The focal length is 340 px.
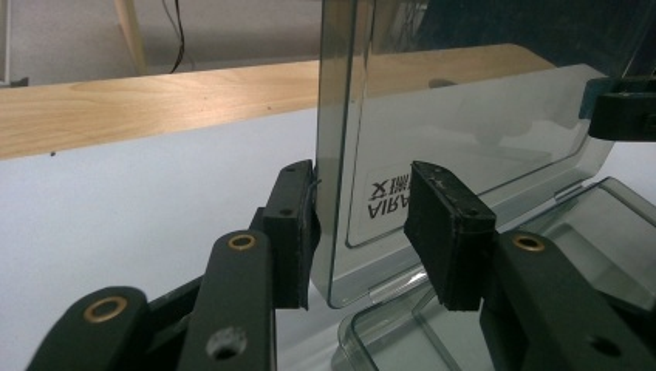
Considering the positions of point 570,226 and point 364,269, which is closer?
point 364,269

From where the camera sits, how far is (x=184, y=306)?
0.067 metres

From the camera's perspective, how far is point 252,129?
0.227m

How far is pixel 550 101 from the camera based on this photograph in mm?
168

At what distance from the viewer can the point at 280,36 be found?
1710mm

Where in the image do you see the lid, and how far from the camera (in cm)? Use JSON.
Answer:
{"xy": [464, 116], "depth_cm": 12.7}

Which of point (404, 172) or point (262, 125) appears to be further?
point (262, 125)

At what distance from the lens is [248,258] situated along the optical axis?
0.065 meters

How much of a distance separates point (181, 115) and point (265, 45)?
151.1cm

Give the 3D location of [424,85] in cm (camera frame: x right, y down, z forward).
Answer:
(3.0, -3.1, 10.3)

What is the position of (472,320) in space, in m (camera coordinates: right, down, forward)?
(0.070, 0.065, 0.161)

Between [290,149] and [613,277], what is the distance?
21.2 cm

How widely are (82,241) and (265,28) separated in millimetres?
1806

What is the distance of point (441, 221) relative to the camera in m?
0.078

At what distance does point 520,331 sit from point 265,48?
1.708m

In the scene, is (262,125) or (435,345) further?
(262,125)

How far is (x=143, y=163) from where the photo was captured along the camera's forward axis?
7.39 inches

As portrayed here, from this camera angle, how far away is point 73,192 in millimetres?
166
